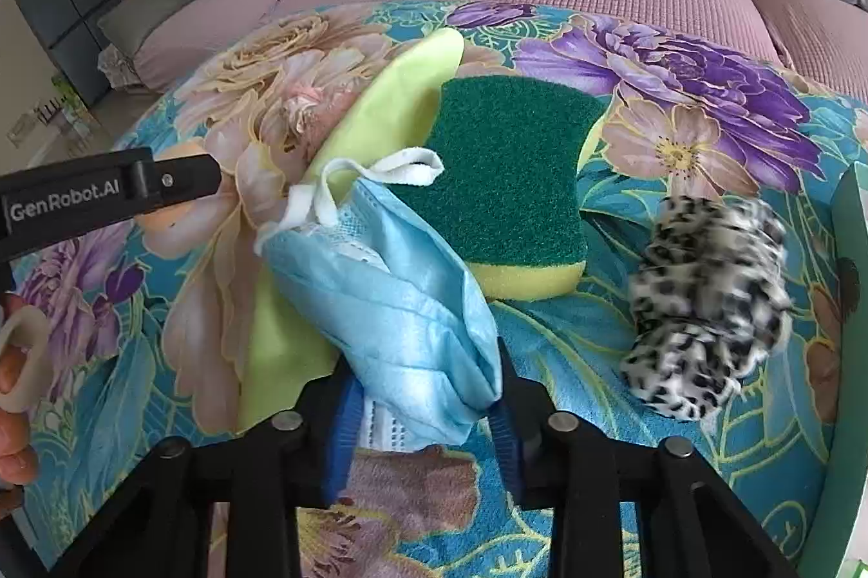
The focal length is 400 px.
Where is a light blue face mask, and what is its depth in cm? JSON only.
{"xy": [367, 271], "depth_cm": 9.4}
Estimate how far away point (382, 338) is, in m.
0.093
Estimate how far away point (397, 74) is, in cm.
15.9
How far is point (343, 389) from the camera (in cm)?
8.9
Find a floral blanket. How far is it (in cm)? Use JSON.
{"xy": [146, 304], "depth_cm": 18.7}
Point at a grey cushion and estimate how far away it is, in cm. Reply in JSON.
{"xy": [135, 18], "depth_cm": 93.4}
